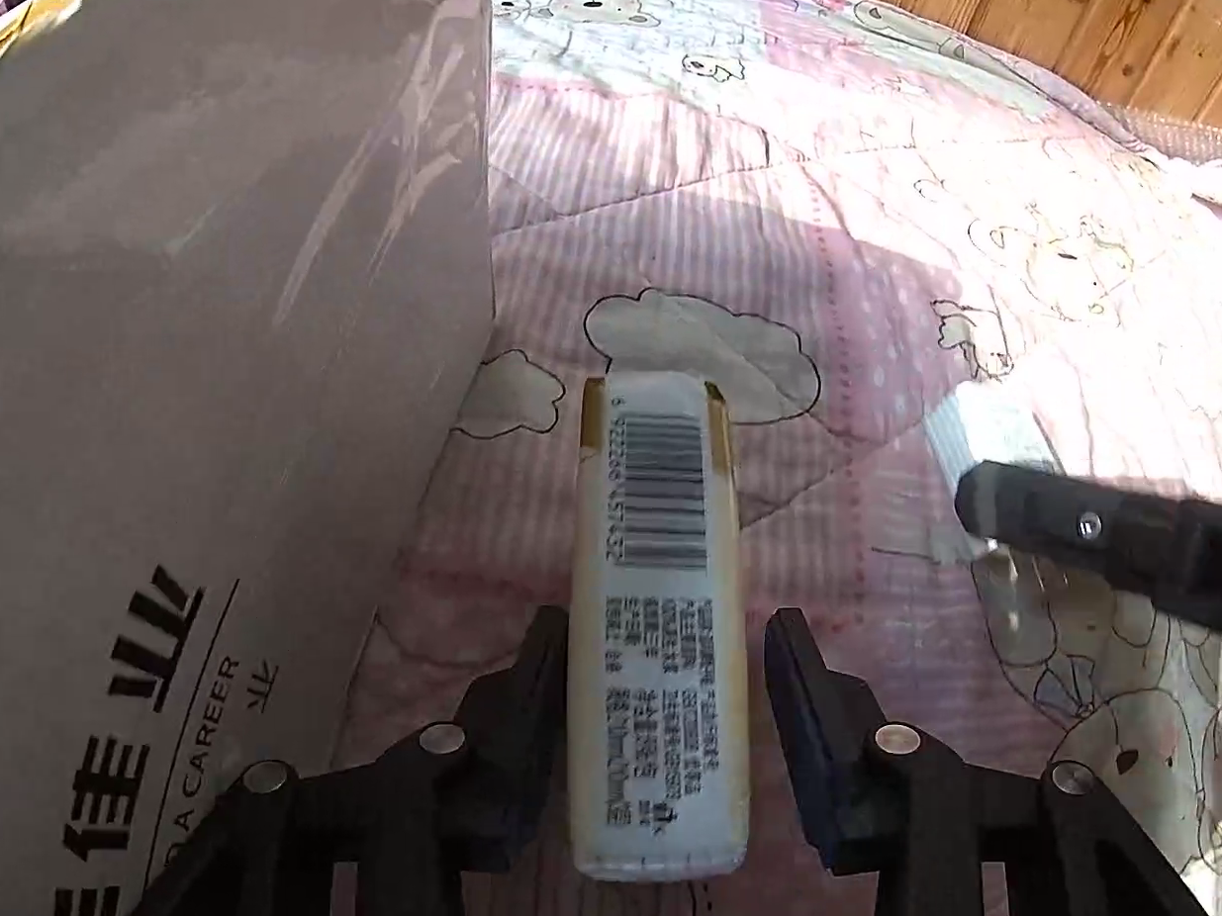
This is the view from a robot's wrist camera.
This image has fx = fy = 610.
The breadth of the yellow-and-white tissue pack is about 2.4 cm.
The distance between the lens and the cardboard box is 3.8 cm.
